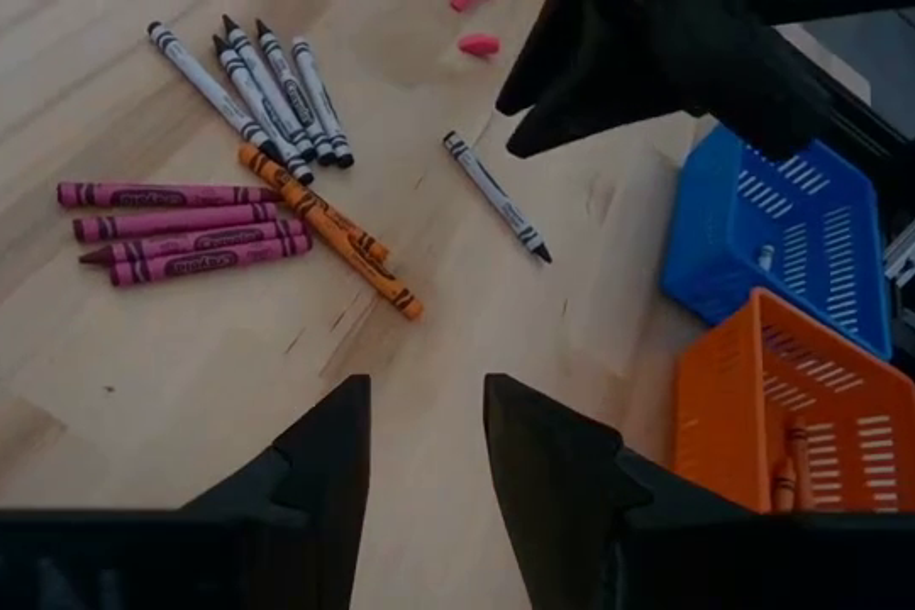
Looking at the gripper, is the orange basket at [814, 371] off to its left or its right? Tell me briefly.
The orange basket at [814, 371] lies to the gripper's right.
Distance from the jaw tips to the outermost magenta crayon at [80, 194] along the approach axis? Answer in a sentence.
In the pointing direction, the distance still to close between the jaws and the outermost magenta crayon at [80, 194] is 4.7 inches.
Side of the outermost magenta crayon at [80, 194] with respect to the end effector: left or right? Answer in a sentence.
For alignment with the outermost magenta crayon at [80, 194], the direction of travel is left.
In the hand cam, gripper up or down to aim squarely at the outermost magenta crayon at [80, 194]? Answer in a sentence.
In the camera picture, the vertical way to aim at the outermost magenta crayon at [80, 194] is up.
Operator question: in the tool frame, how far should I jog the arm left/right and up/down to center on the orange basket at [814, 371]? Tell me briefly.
Move 8.7 inches right and 3.0 inches down.
